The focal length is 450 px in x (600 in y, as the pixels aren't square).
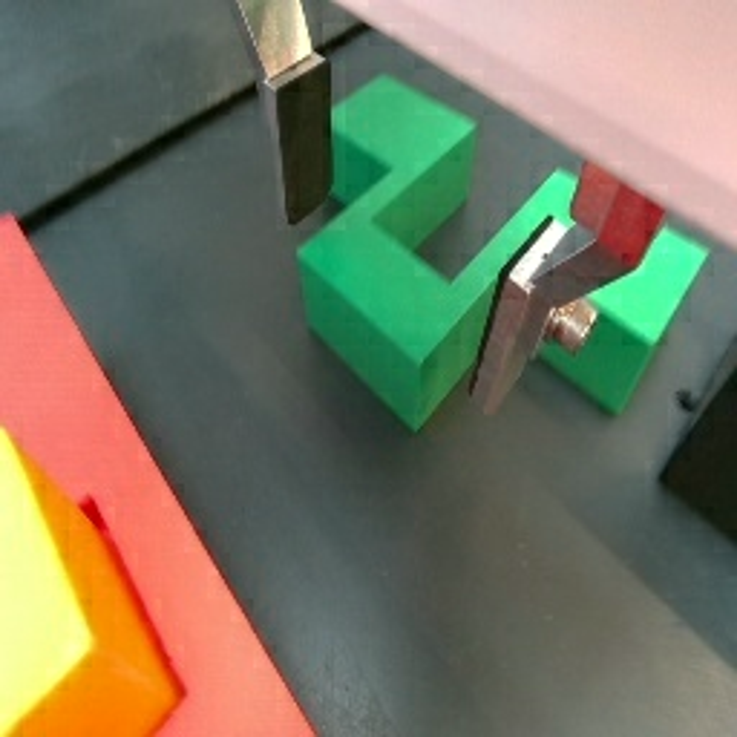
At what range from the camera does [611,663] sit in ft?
0.410

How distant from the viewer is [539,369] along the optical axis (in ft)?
0.574

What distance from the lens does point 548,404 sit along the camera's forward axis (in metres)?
0.167

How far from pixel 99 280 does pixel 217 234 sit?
5.7 cm

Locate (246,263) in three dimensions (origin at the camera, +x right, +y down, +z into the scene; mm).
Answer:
(-54, -38, 213)

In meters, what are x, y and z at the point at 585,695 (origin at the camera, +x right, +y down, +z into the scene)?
(0.061, 0.066, 0.121)

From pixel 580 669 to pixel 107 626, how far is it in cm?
12.0

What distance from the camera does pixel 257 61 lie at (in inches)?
5.61

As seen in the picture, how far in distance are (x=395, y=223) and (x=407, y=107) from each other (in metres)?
0.055

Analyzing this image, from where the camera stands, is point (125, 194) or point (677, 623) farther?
point (125, 194)

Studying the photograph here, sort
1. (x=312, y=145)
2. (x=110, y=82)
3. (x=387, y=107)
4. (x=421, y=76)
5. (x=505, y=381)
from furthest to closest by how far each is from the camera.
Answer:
(x=421, y=76) → (x=110, y=82) → (x=387, y=107) → (x=312, y=145) → (x=505, y=381)

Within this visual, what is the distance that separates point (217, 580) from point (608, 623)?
0.366 ft

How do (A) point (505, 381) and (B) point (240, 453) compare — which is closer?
(A) point (505, 381)

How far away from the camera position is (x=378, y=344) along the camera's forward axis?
0.155 meters

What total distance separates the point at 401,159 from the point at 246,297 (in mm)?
82

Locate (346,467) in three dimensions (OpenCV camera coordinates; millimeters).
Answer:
(-5, 25, 159)

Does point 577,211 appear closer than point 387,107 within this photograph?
Yes

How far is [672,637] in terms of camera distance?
0.418 feet

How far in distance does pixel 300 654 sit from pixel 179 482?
0.209ft

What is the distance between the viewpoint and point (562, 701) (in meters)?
0.121

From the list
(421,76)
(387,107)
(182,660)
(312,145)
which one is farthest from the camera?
(421,76)

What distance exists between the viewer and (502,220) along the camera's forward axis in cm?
22.0

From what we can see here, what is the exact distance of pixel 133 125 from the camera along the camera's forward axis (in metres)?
0.252
